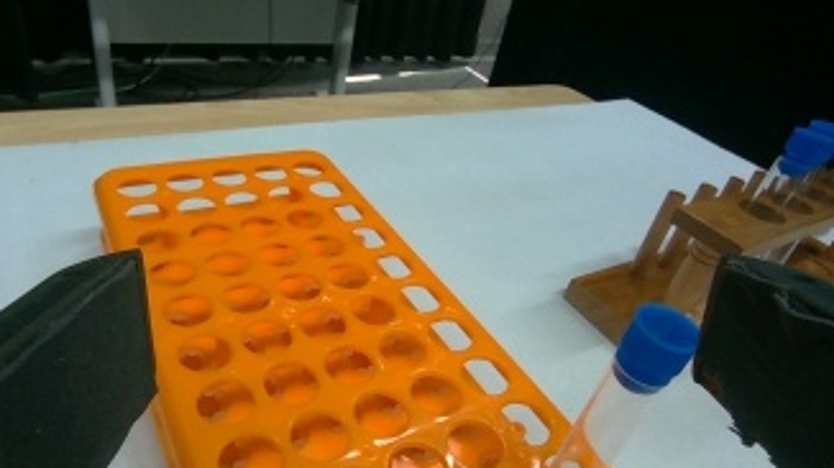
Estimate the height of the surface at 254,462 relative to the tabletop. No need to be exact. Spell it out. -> Forty-five millimetres
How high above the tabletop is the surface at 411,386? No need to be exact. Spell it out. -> Forty-eight millimetres
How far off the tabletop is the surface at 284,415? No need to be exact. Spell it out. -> Forty-nine millimetres
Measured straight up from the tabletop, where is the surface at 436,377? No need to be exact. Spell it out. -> Forty-eight millimetres
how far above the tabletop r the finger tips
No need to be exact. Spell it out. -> One hundred thirty-three millimetres
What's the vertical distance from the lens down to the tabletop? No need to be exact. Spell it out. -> One hundred ninety-eight millimetres
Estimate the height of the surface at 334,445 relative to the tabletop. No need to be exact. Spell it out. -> Forty-five millimetres
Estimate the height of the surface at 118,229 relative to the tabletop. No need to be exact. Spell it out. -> Forty-eight millimetres
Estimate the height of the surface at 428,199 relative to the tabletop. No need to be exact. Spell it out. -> Zero millimetres
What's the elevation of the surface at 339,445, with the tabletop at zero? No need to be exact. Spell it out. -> Forty-six millimetres
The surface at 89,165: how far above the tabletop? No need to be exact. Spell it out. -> Zero millimetres
